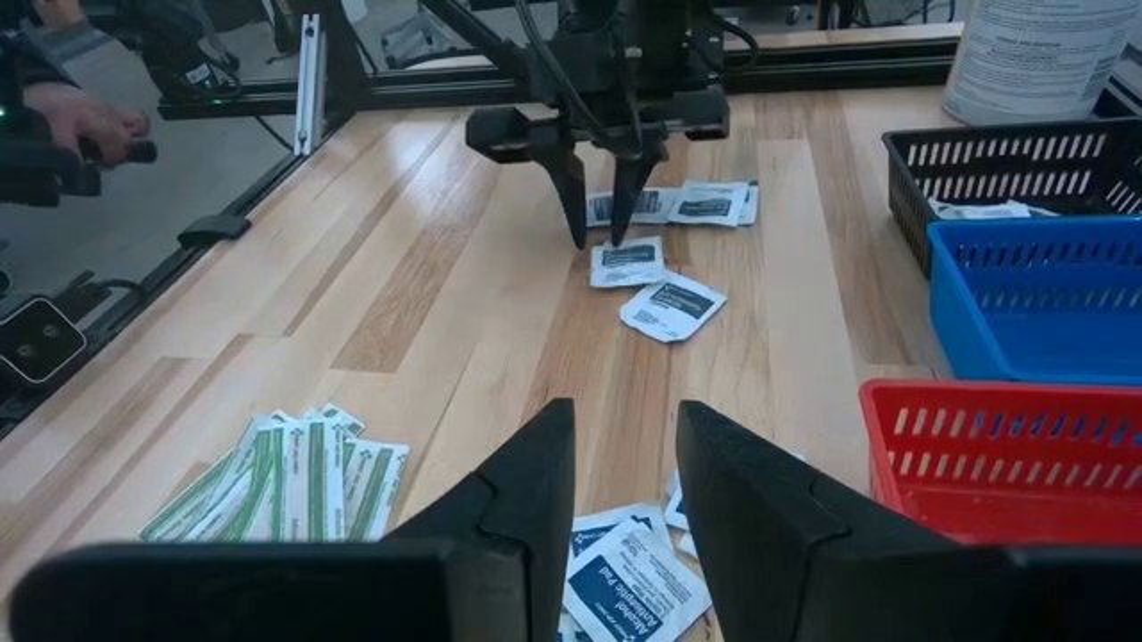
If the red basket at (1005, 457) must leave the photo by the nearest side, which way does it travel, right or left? Right
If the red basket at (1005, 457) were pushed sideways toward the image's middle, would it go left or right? Left
